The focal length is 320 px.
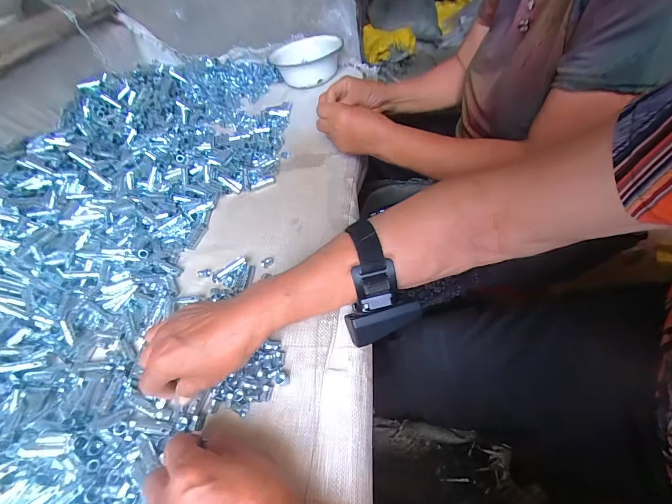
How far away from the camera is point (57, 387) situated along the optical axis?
0.357 m

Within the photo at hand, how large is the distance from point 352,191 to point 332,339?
0.764ft

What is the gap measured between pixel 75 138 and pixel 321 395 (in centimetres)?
65.6

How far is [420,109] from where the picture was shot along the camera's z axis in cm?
62.6

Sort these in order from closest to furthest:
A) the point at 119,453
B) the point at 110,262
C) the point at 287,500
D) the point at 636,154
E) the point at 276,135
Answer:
1. the point at 636,154
2. the point at 287,500
3. the point at 119,453
4. the point at 110,262
5. the point at 276,135

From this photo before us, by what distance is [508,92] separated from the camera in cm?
47.3

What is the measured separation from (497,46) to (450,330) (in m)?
0.447

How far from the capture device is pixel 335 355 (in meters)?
0.321

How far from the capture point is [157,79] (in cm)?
73.2

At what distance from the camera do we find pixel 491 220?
0.258 m

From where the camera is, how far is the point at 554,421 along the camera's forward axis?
0.372 metres

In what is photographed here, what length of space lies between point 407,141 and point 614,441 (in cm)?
42.0

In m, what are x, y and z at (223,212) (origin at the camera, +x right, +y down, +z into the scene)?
(-0.179, -0.062, 0.516)

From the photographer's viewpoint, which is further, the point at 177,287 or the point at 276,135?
the point at 276,135

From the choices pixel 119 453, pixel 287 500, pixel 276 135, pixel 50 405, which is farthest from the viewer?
pixel 276 135

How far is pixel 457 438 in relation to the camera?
45.5cm

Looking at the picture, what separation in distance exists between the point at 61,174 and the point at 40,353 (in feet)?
1.010

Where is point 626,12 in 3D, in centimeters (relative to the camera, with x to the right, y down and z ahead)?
(27.4, -22.6, 30.5)

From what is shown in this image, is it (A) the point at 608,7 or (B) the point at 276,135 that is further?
(B) the point at 276,135

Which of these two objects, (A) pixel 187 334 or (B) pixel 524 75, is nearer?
(A) pixel 187 334

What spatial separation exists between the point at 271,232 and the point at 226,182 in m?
0.138

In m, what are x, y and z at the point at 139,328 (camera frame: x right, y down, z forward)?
(-0.238, 0.093, 0.391)

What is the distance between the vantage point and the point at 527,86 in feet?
1.477
